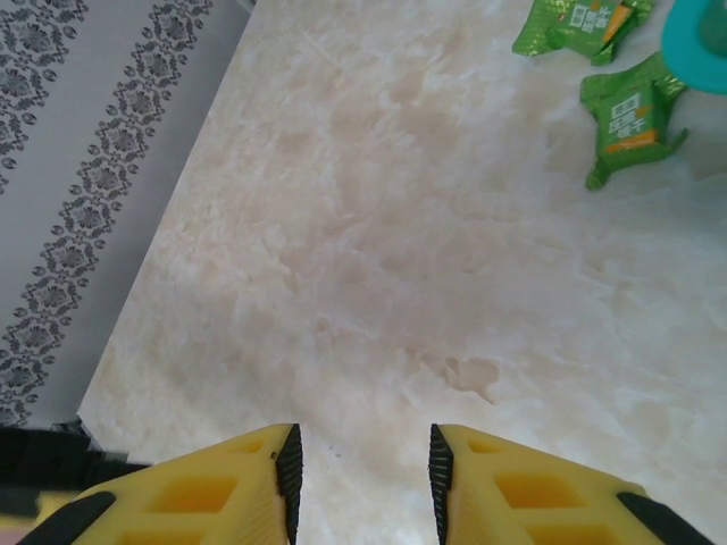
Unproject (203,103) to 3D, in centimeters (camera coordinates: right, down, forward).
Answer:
(-25.1, -27.3, 69.8)

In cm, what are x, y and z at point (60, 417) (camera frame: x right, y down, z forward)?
(-45.1, 20.9, 65.8)

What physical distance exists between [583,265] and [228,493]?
10.95 inches

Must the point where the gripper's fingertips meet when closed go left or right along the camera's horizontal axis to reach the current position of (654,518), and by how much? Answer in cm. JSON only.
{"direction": "right", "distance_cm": 3.7}

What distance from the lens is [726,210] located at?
0.252 meters

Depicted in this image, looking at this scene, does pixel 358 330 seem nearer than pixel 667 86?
No

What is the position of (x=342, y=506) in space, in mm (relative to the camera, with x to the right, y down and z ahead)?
(-16, 176, 341)

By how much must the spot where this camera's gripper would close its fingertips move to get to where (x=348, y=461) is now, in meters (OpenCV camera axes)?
(-0.013, 0.109, 0.256)

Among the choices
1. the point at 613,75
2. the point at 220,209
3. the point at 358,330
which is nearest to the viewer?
the point at 613,75

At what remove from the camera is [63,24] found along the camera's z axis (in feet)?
1.794

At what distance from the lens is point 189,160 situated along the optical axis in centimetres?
64.1

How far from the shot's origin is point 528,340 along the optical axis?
29.6cm

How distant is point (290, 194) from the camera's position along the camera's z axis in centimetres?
48.4

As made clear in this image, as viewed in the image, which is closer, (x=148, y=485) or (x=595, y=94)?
(x=148, y=485)

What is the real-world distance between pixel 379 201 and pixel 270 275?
0.142 meters

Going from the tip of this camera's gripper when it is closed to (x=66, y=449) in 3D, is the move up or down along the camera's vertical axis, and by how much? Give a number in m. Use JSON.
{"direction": "down", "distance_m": 0.027}

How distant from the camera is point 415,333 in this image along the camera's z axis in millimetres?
347

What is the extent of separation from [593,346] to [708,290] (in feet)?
0.222

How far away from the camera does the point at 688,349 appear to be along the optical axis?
24.4 cm

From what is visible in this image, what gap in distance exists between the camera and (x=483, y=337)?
0.314 meters

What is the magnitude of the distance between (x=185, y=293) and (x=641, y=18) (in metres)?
0.518

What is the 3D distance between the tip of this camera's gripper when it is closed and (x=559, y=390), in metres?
0.223

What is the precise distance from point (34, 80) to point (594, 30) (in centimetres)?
61.3

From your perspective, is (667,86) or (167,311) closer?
(667,86)

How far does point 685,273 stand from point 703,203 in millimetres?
43

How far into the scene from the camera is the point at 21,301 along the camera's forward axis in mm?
587

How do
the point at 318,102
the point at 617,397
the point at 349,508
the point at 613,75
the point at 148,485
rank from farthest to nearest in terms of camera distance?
1. the point at 318,102
2. the point at 349,508
3. the point at 613,75
4. the point at 617,397
5. the point at 148,485
